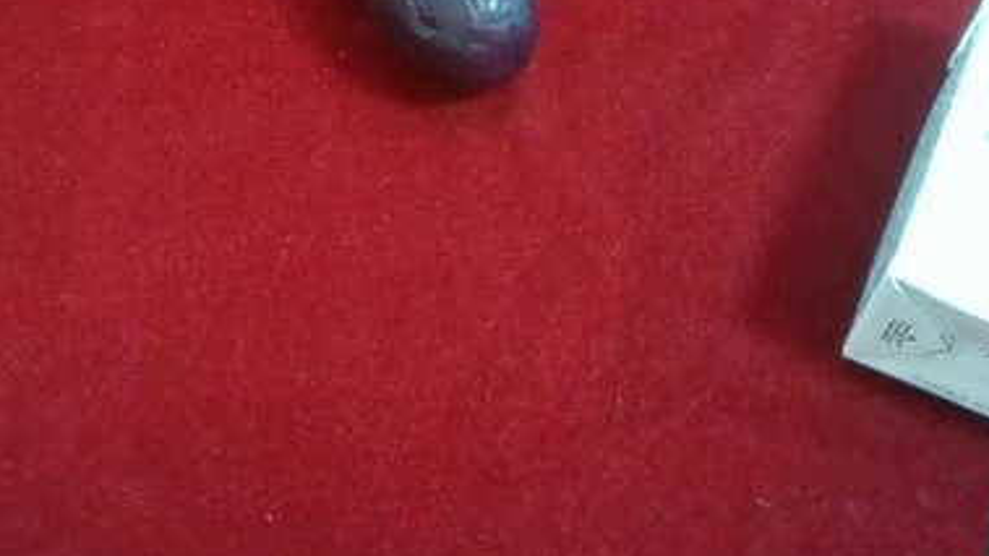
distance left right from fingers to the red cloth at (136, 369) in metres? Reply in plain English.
0.041 m to the left or so.
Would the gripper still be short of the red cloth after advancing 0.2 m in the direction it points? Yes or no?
Yes
